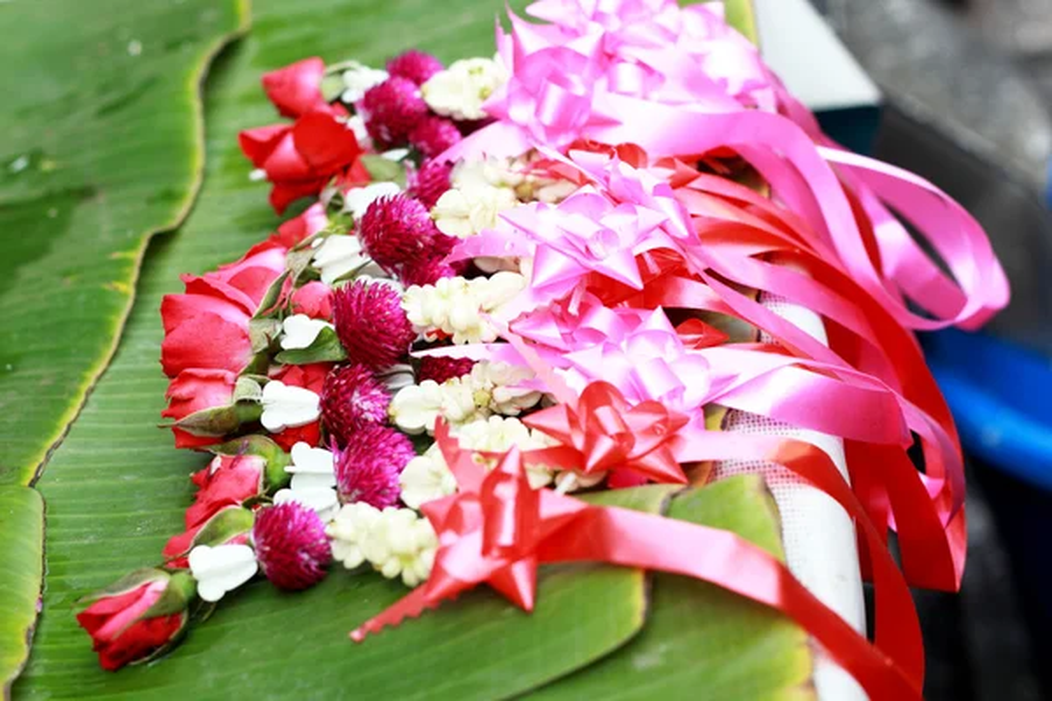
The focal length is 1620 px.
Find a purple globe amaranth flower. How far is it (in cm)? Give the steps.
Location: (372, 323)
Opposite edges: (351, 284), (393, 363)
Size in the image = sqrt((393 - 351)^2 + (363 - 284)^2) = 89 px
Physical size ≈ 2.6 cm
Depth = focal length * physical size / size in the image = 1620 * 2.6 / 89 = 47.3 cm
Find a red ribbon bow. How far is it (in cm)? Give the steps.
Location: (611, 435)
Opposite edges: (523, 421), (670, 444)
Size in the image = sqrt((670 - 523)^2 + (444 - 421)^2) = 149 px
Physical size ≈ 3.9 cm
Depth = focal length * physical size / size in the image = 1620 * 3.9 / 149 = 42.4 cm
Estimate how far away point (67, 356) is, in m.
0.55
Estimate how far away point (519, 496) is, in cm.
41.1
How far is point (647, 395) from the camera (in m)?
0.44
